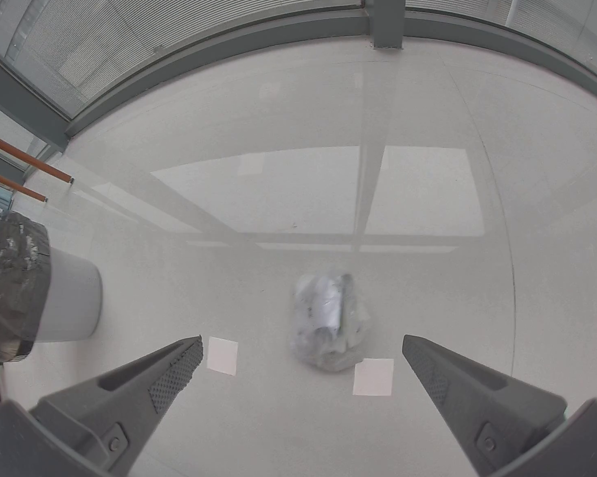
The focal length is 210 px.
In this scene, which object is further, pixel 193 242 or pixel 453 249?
pixel 193 242

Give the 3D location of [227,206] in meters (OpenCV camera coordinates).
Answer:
(-0.105, -0.046, 0.299)

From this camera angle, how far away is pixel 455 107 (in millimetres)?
263

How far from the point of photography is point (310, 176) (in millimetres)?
281

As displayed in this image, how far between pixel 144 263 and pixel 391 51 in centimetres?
60.5

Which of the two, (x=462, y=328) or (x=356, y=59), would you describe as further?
(x=356, y=59)

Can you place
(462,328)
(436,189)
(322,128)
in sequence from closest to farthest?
(462,328)
(436,189)
(322,128)

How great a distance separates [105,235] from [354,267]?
19.27 inches

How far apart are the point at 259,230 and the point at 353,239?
0.12 m

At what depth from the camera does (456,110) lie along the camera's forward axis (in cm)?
26.2

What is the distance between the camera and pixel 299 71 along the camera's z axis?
339 mm

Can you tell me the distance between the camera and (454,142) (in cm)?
24.8

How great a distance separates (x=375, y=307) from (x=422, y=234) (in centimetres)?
10.3

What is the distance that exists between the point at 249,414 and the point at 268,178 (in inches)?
12.56

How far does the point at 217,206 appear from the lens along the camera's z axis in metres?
0.30

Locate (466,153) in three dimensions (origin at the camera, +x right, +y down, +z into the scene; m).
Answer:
(0.242, -0.122, 0.240)

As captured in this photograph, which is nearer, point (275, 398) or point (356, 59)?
point (275, 398)

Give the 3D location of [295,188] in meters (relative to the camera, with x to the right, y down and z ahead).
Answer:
(-0.005, -0.068, 0.282)

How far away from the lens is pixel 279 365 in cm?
22.7

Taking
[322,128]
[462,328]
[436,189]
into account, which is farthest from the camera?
[322,128]

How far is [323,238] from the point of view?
256 mm

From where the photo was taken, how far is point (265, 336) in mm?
240

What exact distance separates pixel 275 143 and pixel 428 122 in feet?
0.79
